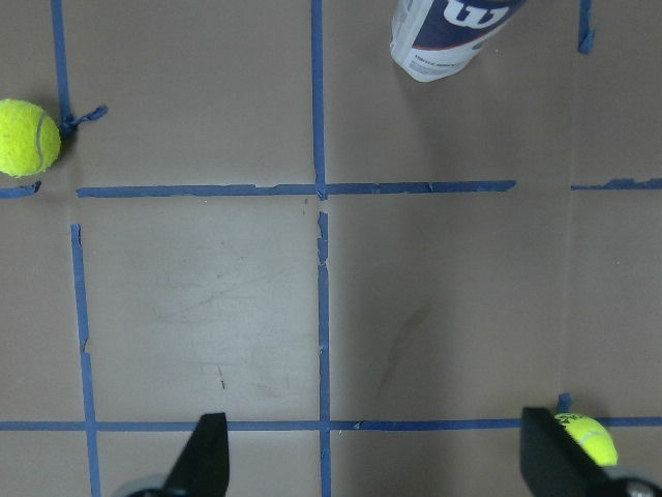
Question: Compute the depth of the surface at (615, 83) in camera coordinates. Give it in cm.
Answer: ~44 cm.

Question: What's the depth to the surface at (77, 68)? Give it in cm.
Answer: ~45 cm.

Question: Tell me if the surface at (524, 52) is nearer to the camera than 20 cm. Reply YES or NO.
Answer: NO.

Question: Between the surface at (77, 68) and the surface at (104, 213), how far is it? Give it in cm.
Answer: ~14 cm.

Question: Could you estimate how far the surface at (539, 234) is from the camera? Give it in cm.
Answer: ~46 cm.

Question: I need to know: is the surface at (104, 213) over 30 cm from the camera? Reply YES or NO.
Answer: YES.

